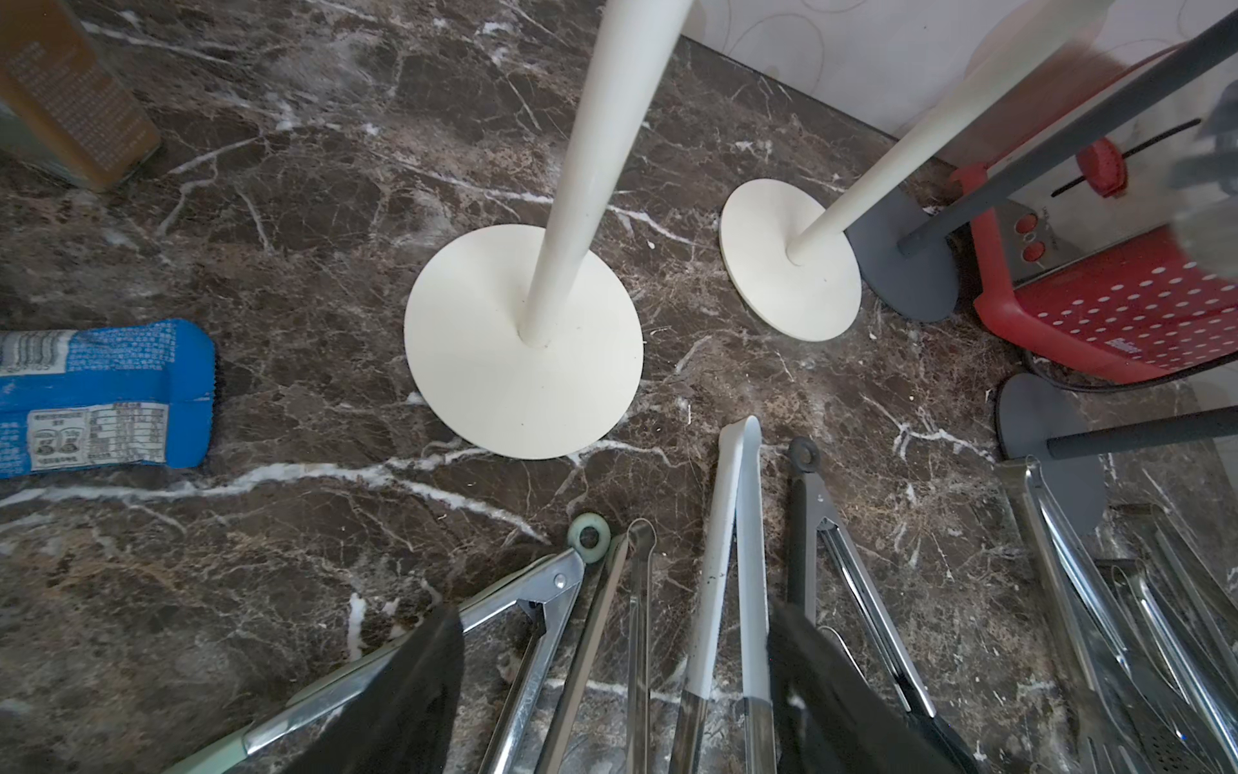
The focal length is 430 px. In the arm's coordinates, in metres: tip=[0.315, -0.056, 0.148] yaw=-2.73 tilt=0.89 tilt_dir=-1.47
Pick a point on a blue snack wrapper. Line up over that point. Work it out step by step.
Blue snack wrapper: at (105, 393)
Going straight down, the gripper lands at: (522, 594)
Error right in the image ≈ -0.173 m
Error up in the image ≈ 0.073 m
Image right, in the arm's axes = (cos(yaw), sin(yaw)) = (cos(-2.73), sin(-2.73)) = (-0.916, -0.400)
Image up, in the arm's axes = (-sin(yaw), cos(yaw)) = (0.400, -0.916)
Move = error right × image right + error up × image up = -0.173 × (-0.916, -0.400) + 0.073 × (0.400, -0.916) = (0.188, 0.002) m
Goal = tip + move = (0.315, -0.056) + (0.188, 0.002) = (0.503, -0.054) m
Distance to move = √(0.188² + 0.002²) = 0.188 m
Lined up already (within 0.02 m)? 0.188 ≥ 0.02, so no
